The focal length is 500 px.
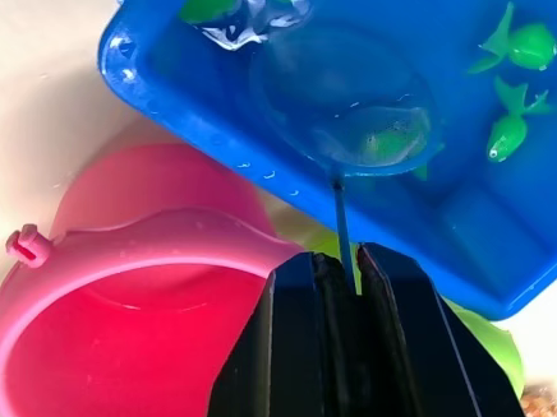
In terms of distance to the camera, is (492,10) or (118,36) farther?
(492,10)

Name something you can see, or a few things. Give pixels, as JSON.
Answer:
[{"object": "net", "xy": [343, 97]}]

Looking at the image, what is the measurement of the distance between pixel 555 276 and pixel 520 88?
8.4 cm

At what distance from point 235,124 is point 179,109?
0.055 ft

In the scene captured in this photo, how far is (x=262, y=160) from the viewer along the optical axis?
13.9 cm

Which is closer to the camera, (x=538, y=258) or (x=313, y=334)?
(x=313, y=334)

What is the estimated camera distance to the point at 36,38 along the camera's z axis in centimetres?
17.4

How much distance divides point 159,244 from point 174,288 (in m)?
0.09

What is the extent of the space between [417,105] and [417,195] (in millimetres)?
50

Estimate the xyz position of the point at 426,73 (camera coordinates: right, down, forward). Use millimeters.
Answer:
(60, -55, 198)

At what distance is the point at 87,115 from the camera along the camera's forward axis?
19.4 centimetres

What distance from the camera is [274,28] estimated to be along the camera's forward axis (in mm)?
169

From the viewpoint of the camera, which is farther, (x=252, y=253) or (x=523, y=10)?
(x=523, y=10)

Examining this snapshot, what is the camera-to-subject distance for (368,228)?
0.16 meters

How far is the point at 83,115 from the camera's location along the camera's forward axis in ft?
0.64

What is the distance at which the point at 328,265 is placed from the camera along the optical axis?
3.39 inches

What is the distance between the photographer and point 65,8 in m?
0.17

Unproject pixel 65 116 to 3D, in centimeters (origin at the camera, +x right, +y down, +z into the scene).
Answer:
(-8.0, -3.5, 19.3)
